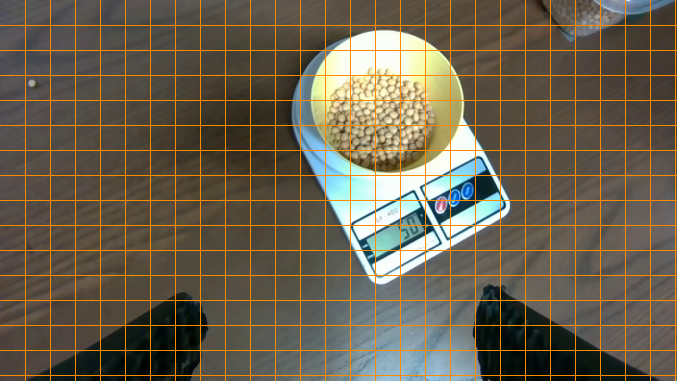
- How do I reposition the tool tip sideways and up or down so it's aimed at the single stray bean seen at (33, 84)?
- left 31.1 centimeters / up 1.8 centimeters
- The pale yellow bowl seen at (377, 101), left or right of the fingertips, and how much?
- right 3.3 centimeters
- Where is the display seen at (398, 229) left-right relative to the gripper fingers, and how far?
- right 5.3 centimeters
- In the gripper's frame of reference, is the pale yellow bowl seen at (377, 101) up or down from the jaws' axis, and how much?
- up 1.0 centimeters
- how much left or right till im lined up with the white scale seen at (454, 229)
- right 10.5 centimeters
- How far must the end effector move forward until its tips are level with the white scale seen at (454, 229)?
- around 19.8 centimeters
